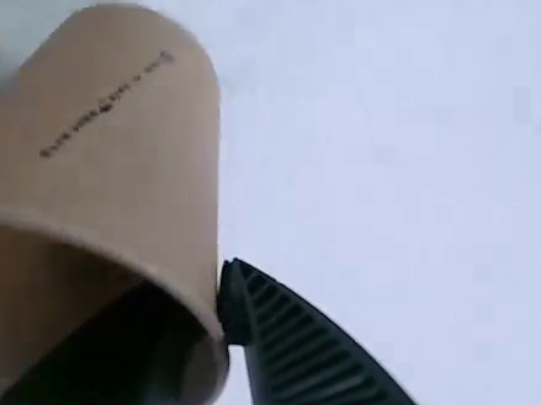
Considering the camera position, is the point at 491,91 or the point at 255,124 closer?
the point at 255,124

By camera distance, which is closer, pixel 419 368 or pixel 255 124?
pixel 255 124

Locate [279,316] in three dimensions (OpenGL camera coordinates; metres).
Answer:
(0.002, -0.022, -0.109)

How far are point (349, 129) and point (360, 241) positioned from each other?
0.052 m

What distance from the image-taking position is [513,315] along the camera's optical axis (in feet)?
1.036

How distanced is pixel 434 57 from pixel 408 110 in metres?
0.028

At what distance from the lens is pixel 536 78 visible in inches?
11.99

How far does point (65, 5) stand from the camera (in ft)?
0.607

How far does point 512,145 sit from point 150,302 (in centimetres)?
24.5

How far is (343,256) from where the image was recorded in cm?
25.7

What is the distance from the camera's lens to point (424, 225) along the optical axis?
27.8 cm

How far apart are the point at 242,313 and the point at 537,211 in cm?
25.2

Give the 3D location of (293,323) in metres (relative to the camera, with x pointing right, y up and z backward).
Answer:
(0.004, -0.023, -0.107)

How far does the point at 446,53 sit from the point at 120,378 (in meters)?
0.232

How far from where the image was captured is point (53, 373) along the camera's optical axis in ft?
0.297

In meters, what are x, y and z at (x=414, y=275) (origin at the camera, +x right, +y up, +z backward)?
(0.070, -0.035, -0.278)

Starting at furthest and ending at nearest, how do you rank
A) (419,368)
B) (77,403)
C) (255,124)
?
(419,368) → (255,124) → (77,403)

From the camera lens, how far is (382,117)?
25.7 centimetres

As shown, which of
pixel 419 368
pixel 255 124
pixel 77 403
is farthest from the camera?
pixel 419 368

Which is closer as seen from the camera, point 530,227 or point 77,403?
point 77,403

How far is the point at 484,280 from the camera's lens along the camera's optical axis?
302mm

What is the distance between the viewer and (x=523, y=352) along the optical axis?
1.062ft

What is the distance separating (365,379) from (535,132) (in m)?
0.257
